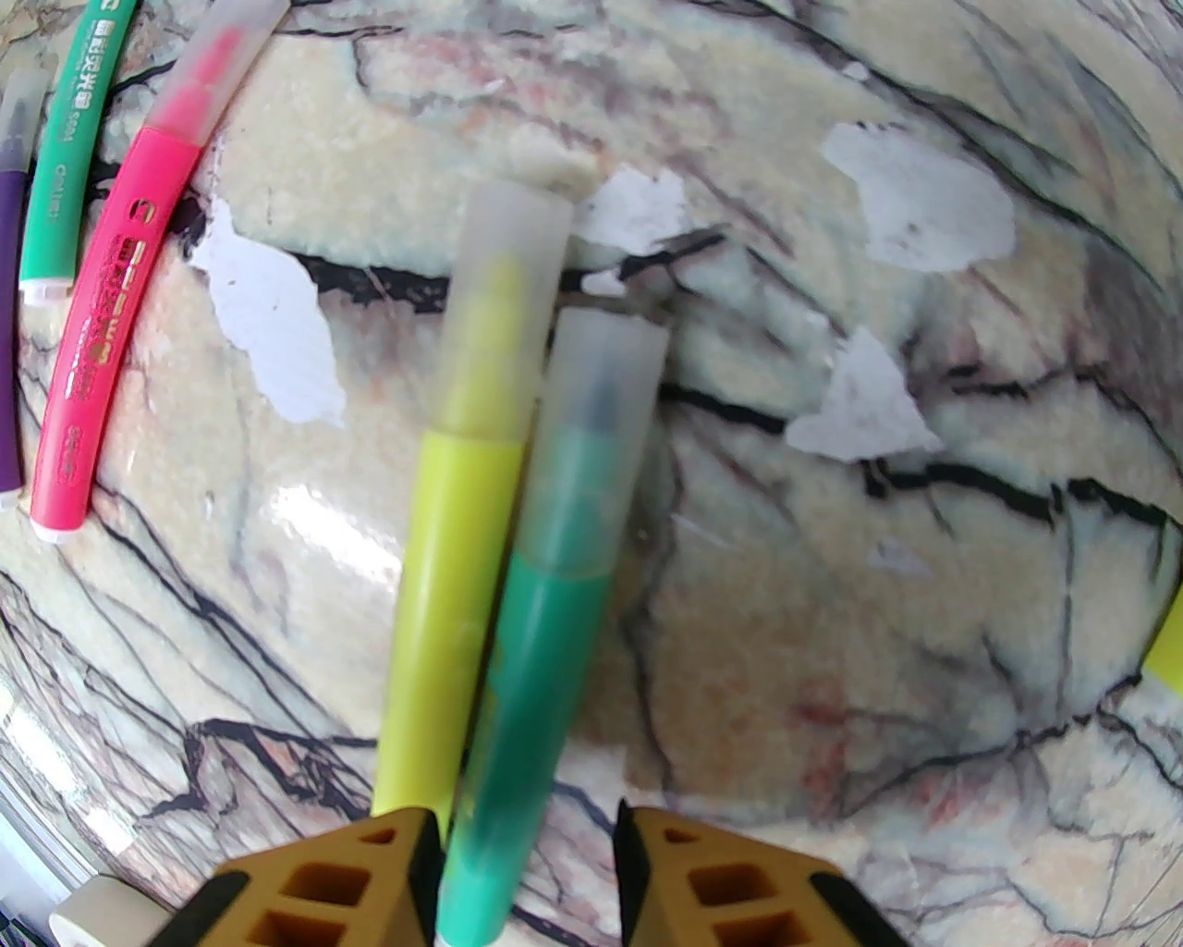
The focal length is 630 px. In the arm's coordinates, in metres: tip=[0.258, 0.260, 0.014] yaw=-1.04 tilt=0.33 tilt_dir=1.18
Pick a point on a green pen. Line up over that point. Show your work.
Green pen: pixel (545, 629)
Spot straight below the gripper: (549, 778)
Error right in the image ~ -0.001 m
Error up in the image ~ 0.028 m
Image right, in the arm's axes = (cos(yaw), sin(yaw)) = (cos(-1.04), sin(-1.04)) = (0.506, -0.862)
Image up, in the arm's axes = (-sin(yaw), cos(yaw)) = (0.862, 0.506)
Move = error right * image right + error up * image up = -0.001 * (0.506, -0.862) + 0.028 * (0.862, 0.506) = (0.024, 0.015) m
New position = tip + move = (0.258, 0.260) + (0.024, 0.015) = (0.282, 0.275) m
Distance to move = sqrt(0.024**2 + 0.015**2) = 0.028 m
Lined up to begin with (within 0.02 m)? 0.028 >= 0.02, so no
